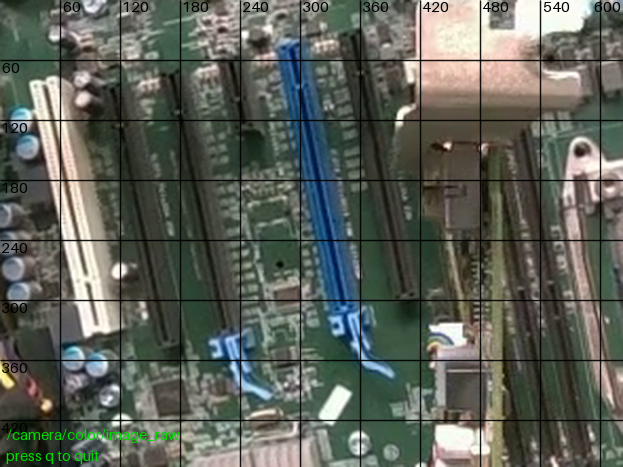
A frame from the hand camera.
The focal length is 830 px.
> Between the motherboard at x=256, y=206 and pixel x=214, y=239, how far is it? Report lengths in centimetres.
1.9 cm
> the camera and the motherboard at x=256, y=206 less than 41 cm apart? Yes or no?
yes
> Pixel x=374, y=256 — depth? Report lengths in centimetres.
28.1 cm
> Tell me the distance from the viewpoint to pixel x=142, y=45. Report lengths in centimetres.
29.5 cm
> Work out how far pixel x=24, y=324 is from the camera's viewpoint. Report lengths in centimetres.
29.9 cm
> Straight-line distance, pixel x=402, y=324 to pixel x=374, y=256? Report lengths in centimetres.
2.5 cm
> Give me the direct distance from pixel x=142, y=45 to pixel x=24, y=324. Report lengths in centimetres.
10.5 cm
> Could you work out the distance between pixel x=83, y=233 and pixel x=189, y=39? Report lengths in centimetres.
7.4 cm
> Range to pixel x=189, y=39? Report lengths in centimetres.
29.3 cm
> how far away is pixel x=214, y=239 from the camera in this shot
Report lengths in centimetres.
28.0 cm
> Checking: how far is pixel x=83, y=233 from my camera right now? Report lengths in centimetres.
28.4 cm
